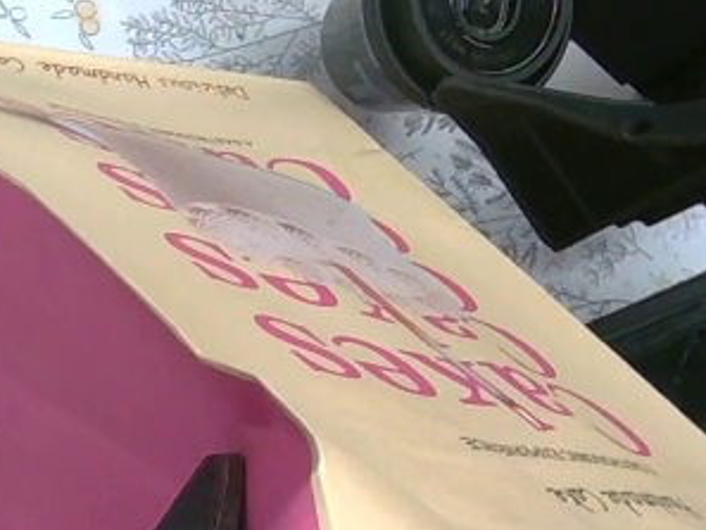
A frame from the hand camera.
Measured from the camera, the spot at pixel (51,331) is 166 mm away.
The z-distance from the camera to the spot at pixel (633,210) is 364 mm.
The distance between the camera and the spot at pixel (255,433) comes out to 133 mm.
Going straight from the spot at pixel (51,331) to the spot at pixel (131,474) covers 31 mm.
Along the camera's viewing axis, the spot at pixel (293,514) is 109 mm out.
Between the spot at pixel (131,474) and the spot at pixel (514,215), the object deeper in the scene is the spot at pixel (514,215).
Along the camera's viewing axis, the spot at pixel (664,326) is 604 mm out.
